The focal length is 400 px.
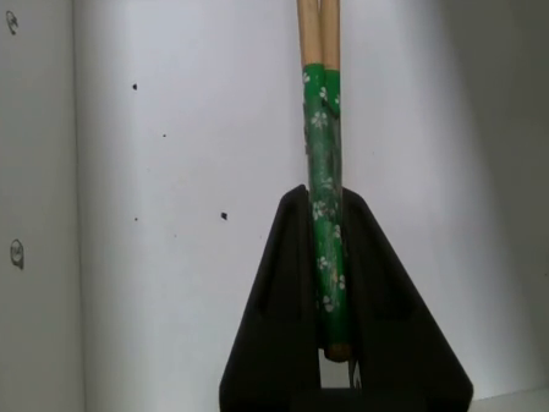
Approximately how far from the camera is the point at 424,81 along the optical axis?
245 mm

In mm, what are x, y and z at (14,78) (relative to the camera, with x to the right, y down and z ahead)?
(-108, -53, 171)

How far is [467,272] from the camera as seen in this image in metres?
0.217

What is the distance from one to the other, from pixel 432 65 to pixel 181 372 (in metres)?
0.230

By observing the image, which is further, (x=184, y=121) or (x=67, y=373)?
(x=184, y=121)

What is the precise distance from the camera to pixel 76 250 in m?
0.207

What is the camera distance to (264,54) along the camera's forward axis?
24.4cm

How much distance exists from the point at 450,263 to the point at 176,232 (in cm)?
15.1

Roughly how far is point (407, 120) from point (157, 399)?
0.673ft

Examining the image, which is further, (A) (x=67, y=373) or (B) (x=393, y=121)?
(B) (x=393, y=121)

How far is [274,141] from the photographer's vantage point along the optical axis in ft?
0.756

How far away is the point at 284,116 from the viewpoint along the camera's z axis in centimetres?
23.4

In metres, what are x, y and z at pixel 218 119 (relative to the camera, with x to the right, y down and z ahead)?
(-0.032, -0.050, 0.232)

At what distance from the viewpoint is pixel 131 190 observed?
8.77 inches

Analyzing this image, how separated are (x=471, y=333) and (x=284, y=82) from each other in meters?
0.176

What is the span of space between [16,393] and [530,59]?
12.52 inches

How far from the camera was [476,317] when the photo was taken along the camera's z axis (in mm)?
211

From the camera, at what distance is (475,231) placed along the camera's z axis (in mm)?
223

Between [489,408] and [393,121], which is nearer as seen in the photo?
[489,408]

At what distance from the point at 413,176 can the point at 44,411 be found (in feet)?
0.676

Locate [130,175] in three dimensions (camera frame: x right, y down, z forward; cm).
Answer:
(-8.0, -1.7, 22.5)
